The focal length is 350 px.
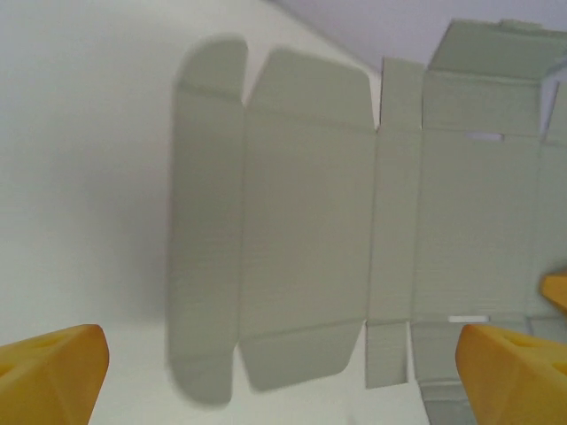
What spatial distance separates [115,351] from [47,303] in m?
0.056

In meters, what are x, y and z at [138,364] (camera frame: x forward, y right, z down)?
(0.248, -0.102, 0.109)

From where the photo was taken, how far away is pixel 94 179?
0.873 ft

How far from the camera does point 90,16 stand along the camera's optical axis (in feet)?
0.998

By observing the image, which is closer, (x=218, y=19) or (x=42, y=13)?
(x=42, y=13)

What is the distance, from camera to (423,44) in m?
0.638

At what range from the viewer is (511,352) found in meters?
0.074

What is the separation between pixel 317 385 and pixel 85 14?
409mm

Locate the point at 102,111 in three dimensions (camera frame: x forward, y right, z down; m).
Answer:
(0.286, -0.148, -0.084)

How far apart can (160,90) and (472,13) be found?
0.548 m

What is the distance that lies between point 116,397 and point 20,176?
16.4 cm

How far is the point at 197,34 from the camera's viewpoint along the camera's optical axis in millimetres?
382

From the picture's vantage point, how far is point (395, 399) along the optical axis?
0.420 metres

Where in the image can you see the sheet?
(310, 230)

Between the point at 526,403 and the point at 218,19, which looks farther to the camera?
the point at 218,19

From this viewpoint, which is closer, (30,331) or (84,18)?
(30,331)

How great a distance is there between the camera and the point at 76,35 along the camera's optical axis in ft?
0.952

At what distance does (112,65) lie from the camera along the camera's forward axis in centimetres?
30.4
